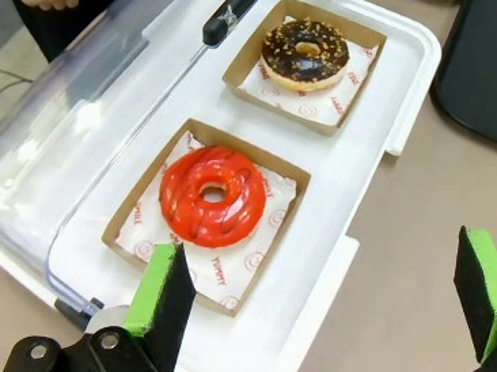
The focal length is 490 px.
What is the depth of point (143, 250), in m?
0.41
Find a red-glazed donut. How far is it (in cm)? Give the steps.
Position in the image: (213, 224)
Endpoints: (160, 197), (265, 197)
Size in the image = 265 − 160 = 105 px
Physical size ≈ 9.1 cm
Distance from the camera = focal length × physical size ÷ size in the image = 490 × 9.1 ÷ 105 = 42.5 cm
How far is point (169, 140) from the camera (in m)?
0.45
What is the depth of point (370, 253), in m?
0.43
